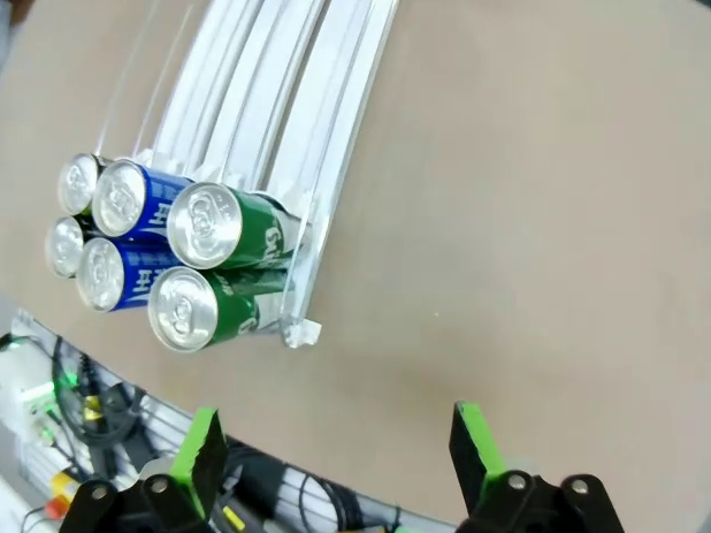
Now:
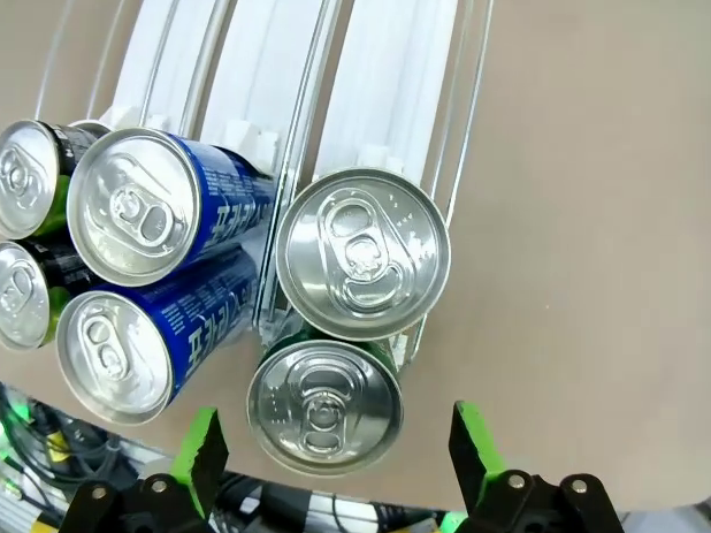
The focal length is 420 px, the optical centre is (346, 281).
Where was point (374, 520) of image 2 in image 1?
[334, 521]
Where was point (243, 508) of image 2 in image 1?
[225, 485]
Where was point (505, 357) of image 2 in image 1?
[399, 353]
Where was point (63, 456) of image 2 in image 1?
[95, 415]
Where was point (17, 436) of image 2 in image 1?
[63, 396]
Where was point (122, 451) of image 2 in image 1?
[140, 419]
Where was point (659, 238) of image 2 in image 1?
[560, 262]
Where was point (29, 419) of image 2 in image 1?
[75, 383]
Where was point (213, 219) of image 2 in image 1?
[155, 208]
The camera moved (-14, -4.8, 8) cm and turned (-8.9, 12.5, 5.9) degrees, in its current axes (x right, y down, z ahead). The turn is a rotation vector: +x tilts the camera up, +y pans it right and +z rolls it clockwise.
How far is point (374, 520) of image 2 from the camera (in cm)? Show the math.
Match in image 1: (334, 521)
Lens distortion: too large to triangulate
Depth by eye ≈ 47.5 cm
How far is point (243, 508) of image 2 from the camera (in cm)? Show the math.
Match in image 1: (225, 485)
Lens distortion: too large to triangulate
Depth by eye ≈ 45.4 cm
